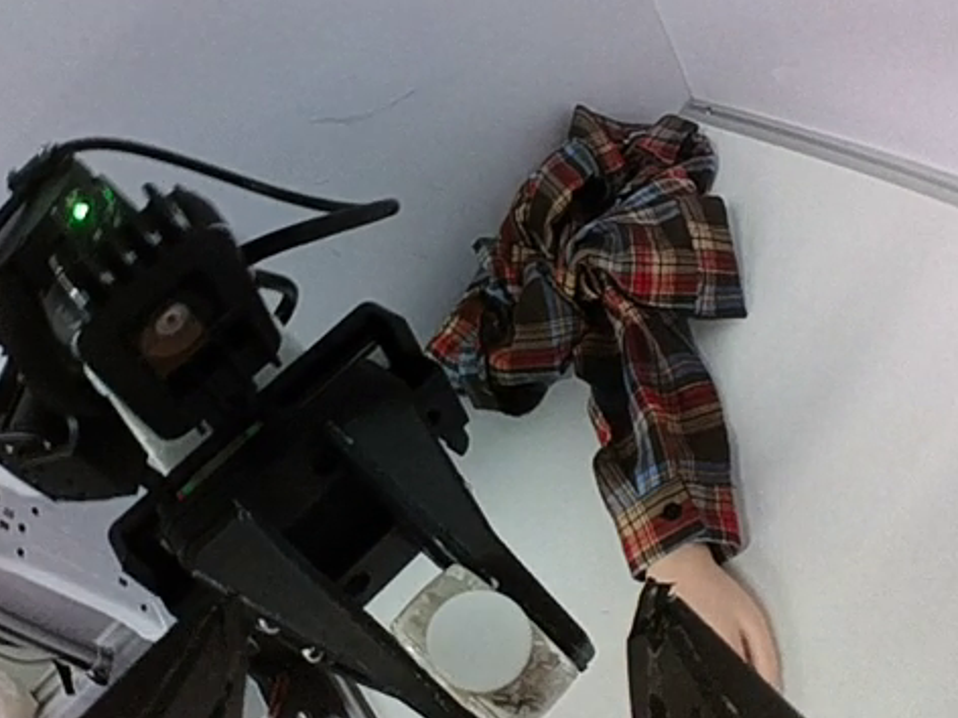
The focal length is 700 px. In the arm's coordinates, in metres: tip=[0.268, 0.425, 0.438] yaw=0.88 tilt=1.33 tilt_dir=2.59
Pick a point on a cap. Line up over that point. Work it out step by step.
Cap: pixel (484, 637)
Spot straight below the gripper: (549, 678)
Offset right in the picture ≈ -0.010 m
Offset up in the picture ≈ 0.009 m
Picture right, in the arm's axes = (cos(yaw), sin(yaw)) = (cos(0.88), sin(0.88)) = (0.637, 0.771)
Picture up, in the arm's axes = (-sin(yaw), cos(yaw)) = (-0.771, 0.637)
Move = offset right · picture right + offset up · picture up = -0.010 · (0.637, 0.771) + 0.009 · (-0.771, 0.637) = (-0.013, -0.002) m
New position = tip + move = (0.268, 0.425) + (-0.013, -0.002) = (0.255, 0.423) m
Distance to move = √((-0.013)² + (-0.002)²) = 0.013 m
Lined up before moving (within 0.02 m)? 0.013 < 0.02, so yes
